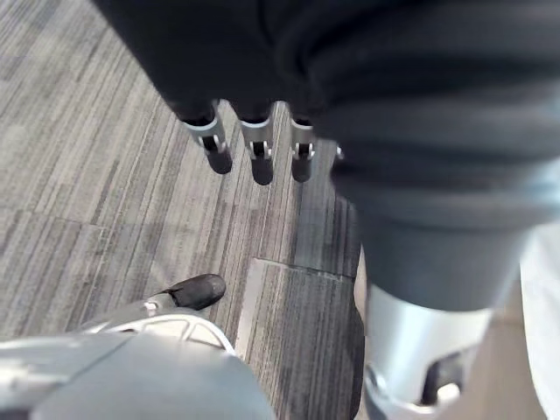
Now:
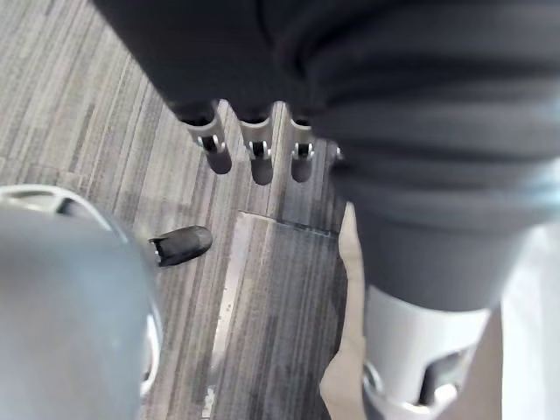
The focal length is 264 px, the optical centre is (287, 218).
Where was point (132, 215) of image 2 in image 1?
[149, 265]
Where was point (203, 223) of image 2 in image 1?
[216, 271]
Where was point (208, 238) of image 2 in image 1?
[221, 286]
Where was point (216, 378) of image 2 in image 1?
out of view
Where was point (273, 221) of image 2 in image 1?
[285, 267]
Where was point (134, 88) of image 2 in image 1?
[156, 146]
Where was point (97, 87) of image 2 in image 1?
[122, 144]
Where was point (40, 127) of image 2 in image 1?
[67, 183]
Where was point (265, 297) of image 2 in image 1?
[278, 347]
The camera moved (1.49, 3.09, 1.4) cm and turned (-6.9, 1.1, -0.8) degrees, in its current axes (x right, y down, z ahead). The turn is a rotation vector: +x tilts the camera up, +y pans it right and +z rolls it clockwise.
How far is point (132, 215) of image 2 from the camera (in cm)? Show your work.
In image 1: (149, 265)
Lens distortion: small
Corrected for the turn = (149, 265) rotated by (6.9, -1.1, 0.8) degrees = (144, 231)
Disparity in y = 231 − 215 = 16 px
Pixels from centre = 231 − 218 = 13 px
Depth = (focal length × move down − pixels from centre × move ahead) / disparity = (264 × 3.09 − 13 × 1.4) / 16 = (815.76 − 18.2) / 16 = 797.56 / 16 = 49.8 cm
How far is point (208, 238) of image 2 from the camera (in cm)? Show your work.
In image 1: (221, 286)
Lens distortion: small
Corrected for the turn = (221, 286) rotated by (6.9, -1.1, 0.8) degrees = (216, 252)
Disparity in y = 252 − 238 = 14 px
Pixels from centre = 252 − 218 = 34 px
Depth = (focal length × move down − pixels from centre × move ahead) / disparity = (264 × 3.09 − 34 × 1.4) / 14 = (815.76 − 47.6) / 14 = 768.16 / 14 = 54.9 cm
